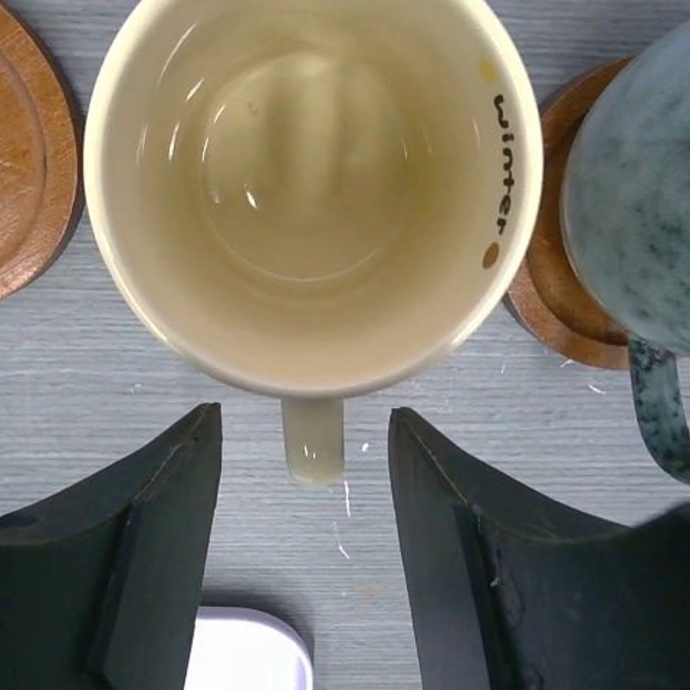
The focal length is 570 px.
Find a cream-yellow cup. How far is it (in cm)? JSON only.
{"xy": [314, 173], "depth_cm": 18.4}
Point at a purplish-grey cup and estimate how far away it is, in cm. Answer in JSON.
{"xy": [672, 187], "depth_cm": 12.4}
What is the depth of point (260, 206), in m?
0.19
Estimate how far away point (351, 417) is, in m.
0.23
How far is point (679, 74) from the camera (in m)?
0.13
